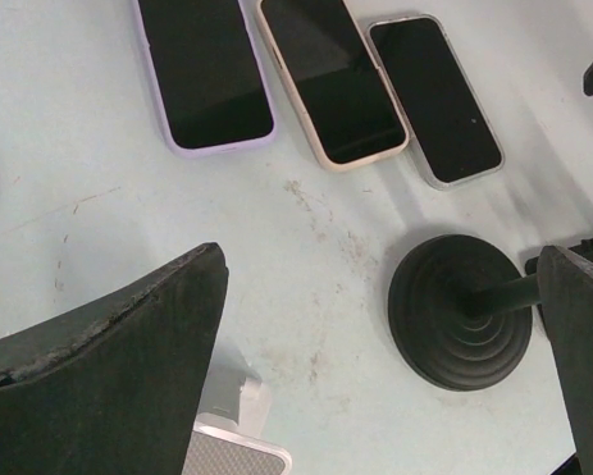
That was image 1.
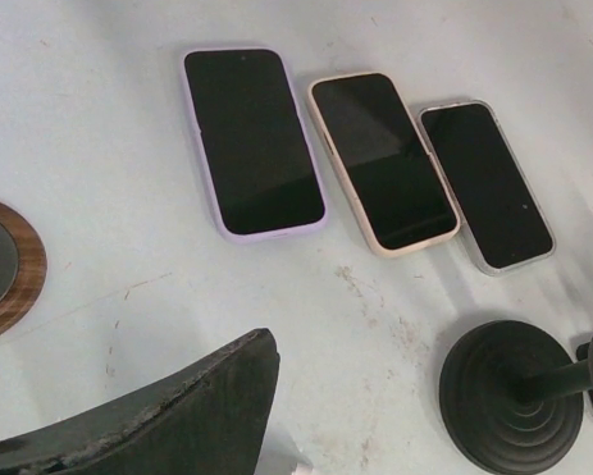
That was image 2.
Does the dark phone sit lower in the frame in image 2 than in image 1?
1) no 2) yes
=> 2
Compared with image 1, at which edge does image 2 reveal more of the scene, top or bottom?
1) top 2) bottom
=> 1
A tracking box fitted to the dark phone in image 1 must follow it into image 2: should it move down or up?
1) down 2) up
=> 1
